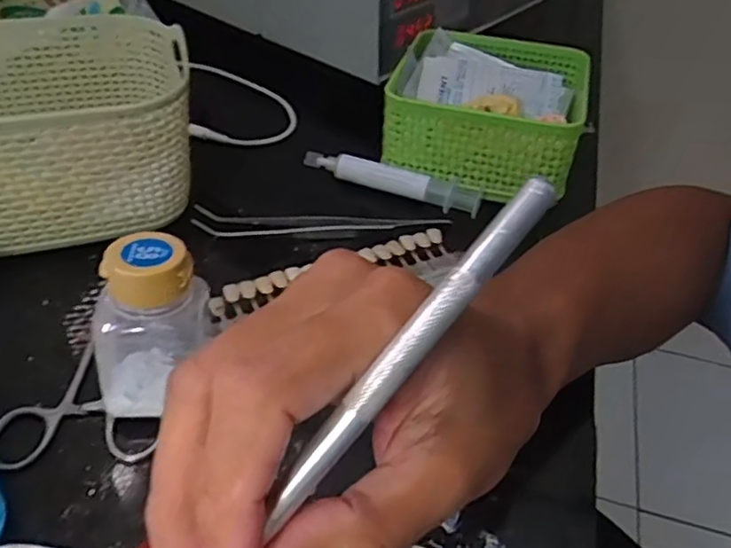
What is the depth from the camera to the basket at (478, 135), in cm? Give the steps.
Edge pixels: (384, 112), (588, 112)
Physical size across the line of sight: about 14.7 cm
Size in the image = 588 - 384 = 204 px
Focal length: about 650 px
Distance from the camera = focal length * physical size / size in the image = 650 * 14.7 / 204 = 46.8 cm
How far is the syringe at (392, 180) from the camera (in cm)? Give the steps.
Edge pixels: (306, 153), (479, 206)
Physical size across the line of sight: about 12.4 cm
Size in the image = sqrt((479 - 306)^2 + (206 - 153)^2) = 181 px
Distance from the camera = focal length * physical size / size in the image = 650 * 12.4 / 181 = 44.5 cm
